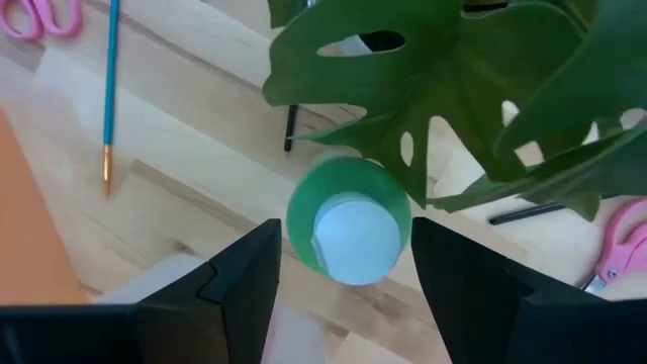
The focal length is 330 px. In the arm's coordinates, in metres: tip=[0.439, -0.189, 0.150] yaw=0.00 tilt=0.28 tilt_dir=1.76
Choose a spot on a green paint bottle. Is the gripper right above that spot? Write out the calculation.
Green paint bottle: at (349, 228)
Spot straight below the gripper: (353, 235)
Offset right in the image ≈ -0.002 m
Offset up in the image ≈ 0.004 m
Image right, in the arm's axes = (cos(yaw), sin(yaw)) = (cos(0.00), sin(0.00)) = (1.000, 0.000)
Image up, in the arm's axes = (-sin(yaw), cos(yaw)) = (0.000, 1.000)
Move = offset right · image right + offset up · image up = -0.002 · (1.000, 0.000) + 0.004 · (0.000, 1.000) = (-0.002, 0.004) m
New position = tip + move = (0.439, -0.189) + (-0.002, 0.004) = (0.437, -0.185) m
Length of the move = √((-0.002)² + 0.004²) = 0.004 m
Lined up (within 0.02 m)? 0.004 < 0.02, so yes
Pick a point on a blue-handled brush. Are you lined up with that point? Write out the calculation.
Blue-handled brush: at (109, 91)
Spot straight below the gripper: (353, 235)
Offset right in the image ≈ -0.186 m
Offset up in the image ≈ 0.075 m
Image right, in the arm's axes = (cos(yaw), sin(yaw)) = (cos(0.00), sin(0.00)) = (1.000, 0.000)
Image up, in the arm's axes = (-sin(yaw), cos(yaw)) = (0.000, 1.000)
Move = offset right · image right + offset up · image up = -0.186 · (1.000, 0.000) + 0.075 · (0.000, 1.000) = (-0.186, 0.075) m
New position = tip + move = (0.439, -0.189) + (-0.186, 0.075) = (0.253, -0.114) m
Length of the move = √((-0.186)² + 0.075²) = 0.201 m
Lined up (within 0.02 m)? 0.201 ≥ 0.02, so no
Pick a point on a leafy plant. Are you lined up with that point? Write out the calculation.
Leafy plant: at (486, 91)
Spot straight below the gripper: (353, 235)
Offset right in the image ≈ 0.035 m
Offset up in the image ≈ 0.044 m
Image right, in the arm's axes = (cos(yaw), sin(yaw)) = (cos(0.00), sin(0.00)) = (1.000, 0.000)
Image up, in the arm's axes = (-sin(yaw), cos(yaw)) = (0.000, 1.000)
Move = offset right · image right + offset up · image up = 0.035 · (1.000, 0.000) + 0.044 · (0.000, 1.000) = (0.035, 0.044) m
New position = tip + move = (0.439, -0.189) + (0.035, 0.044) = (0.474, -0.145) m
Length of the move = √(0.035² + 0.044²) = 0.056 m
Lined up (within 0.02 m)? 0.056 ≥ 0.02, so no
